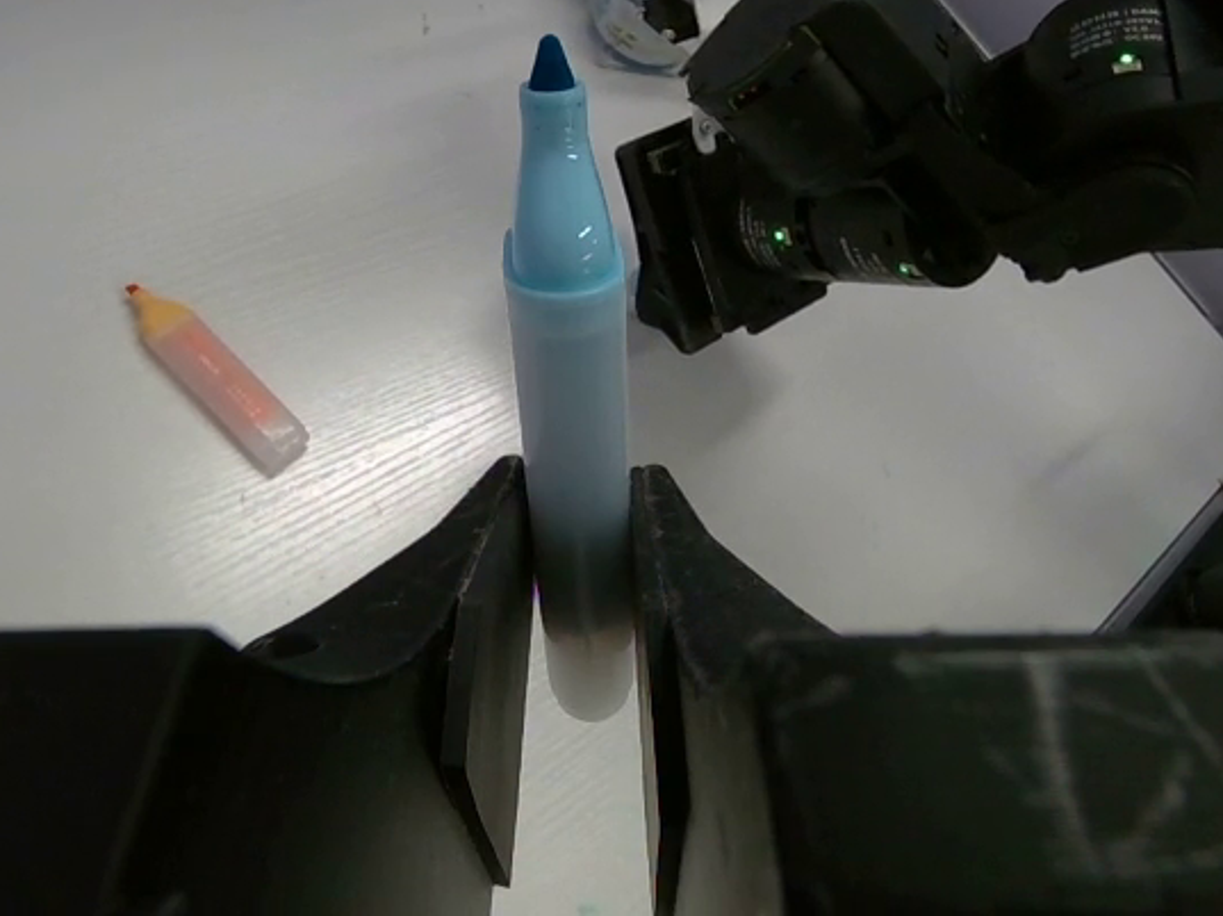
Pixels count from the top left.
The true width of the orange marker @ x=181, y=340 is 0.023 m.
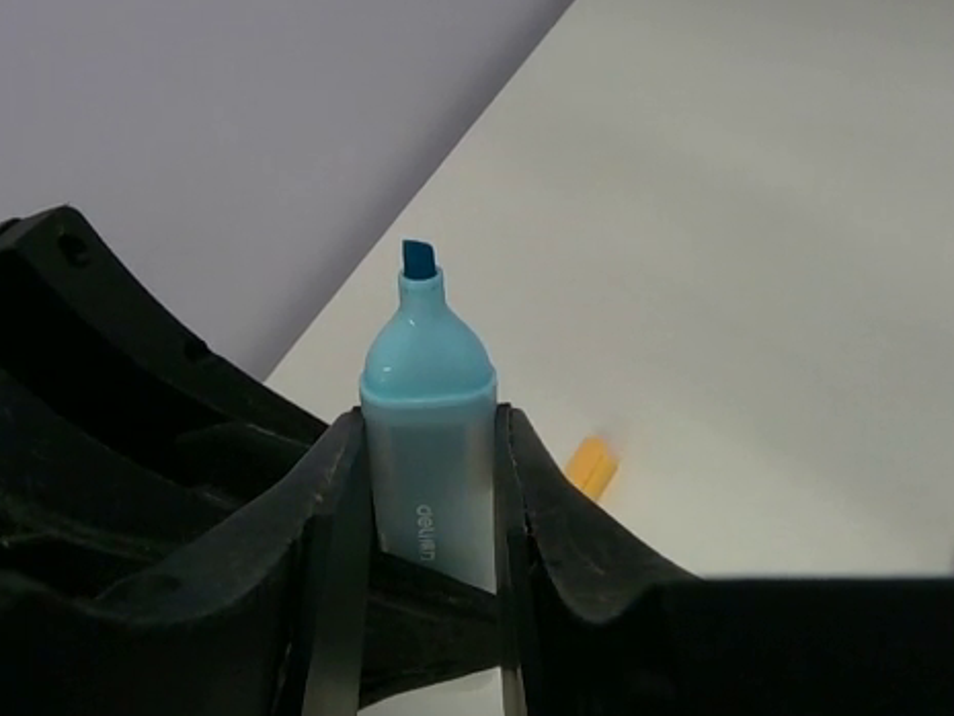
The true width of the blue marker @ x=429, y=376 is 0.022 m.
